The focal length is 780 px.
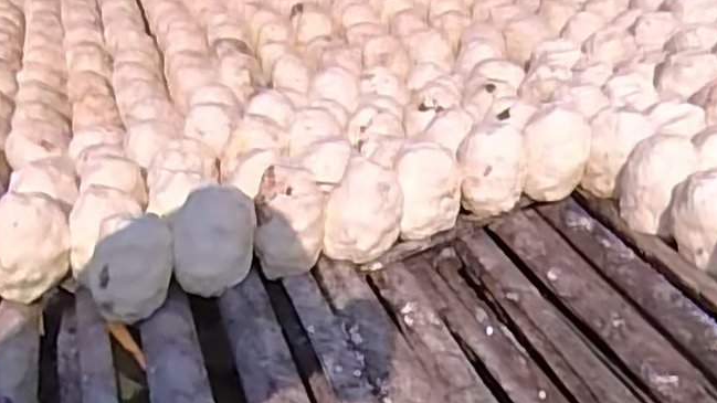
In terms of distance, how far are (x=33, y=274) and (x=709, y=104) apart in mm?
752

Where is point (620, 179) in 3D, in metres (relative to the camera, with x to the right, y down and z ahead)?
(0.290, -0.024, 0.862)

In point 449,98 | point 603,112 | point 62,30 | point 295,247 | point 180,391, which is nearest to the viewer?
point 180,391

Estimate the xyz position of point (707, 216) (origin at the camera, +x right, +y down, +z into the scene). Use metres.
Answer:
(0.340, 0.015, 0.758)

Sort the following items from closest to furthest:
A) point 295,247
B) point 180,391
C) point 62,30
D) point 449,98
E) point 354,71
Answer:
1. point 180,391
2. point 295,247
3. point 449,98
4. point 354,71
5. point 62,30

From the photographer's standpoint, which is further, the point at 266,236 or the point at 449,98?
the point at 449,98

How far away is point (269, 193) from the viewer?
2.543 ft

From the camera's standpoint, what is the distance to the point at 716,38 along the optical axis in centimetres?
100.0

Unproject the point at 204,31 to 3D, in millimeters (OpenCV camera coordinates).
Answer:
(-228, -252, 1153)

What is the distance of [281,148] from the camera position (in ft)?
2.915

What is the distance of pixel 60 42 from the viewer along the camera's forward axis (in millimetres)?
1191

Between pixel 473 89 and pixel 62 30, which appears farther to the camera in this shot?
pixel 62 30

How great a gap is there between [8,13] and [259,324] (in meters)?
0.938

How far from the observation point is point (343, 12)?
123.0 centimetres

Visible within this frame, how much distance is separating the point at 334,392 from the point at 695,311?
1.125 ft

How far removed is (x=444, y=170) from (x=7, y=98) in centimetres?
63.9

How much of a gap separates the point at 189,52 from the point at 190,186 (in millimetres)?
370

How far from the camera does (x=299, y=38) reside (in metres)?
1.185

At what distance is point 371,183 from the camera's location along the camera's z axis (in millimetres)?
789

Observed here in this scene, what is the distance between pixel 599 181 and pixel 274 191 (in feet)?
1.215

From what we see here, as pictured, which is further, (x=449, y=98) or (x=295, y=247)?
(x=449, y=98)

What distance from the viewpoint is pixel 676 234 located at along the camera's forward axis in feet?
2.523

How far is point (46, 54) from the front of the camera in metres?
1.150
